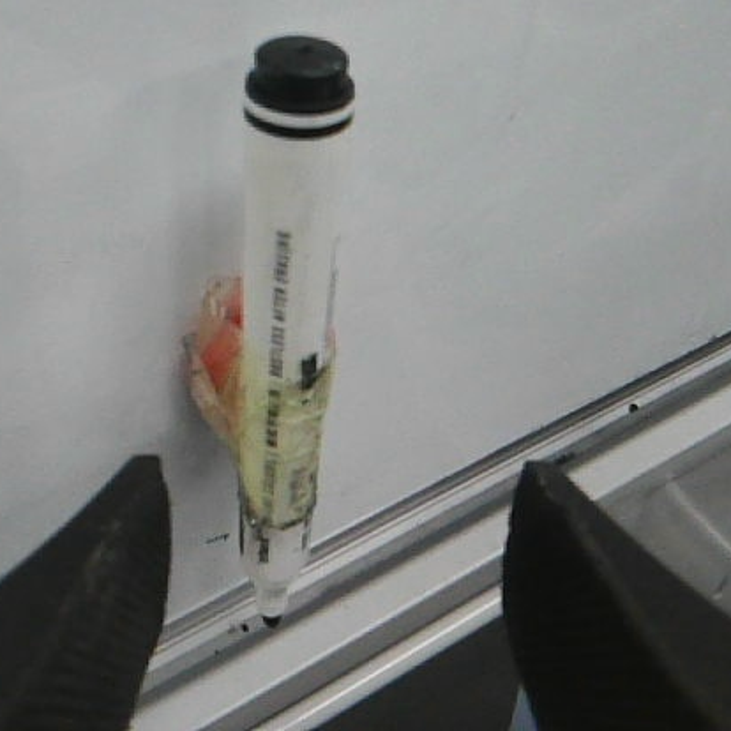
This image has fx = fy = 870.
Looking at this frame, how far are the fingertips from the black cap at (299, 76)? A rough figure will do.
6 centimetres
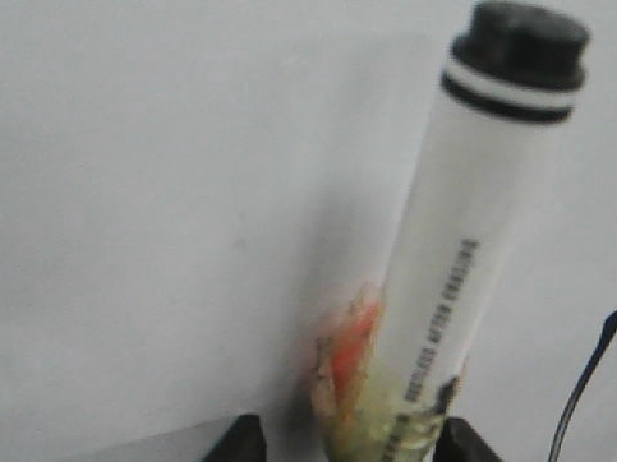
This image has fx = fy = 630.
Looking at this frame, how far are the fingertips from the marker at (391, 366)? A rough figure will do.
3 centimetres
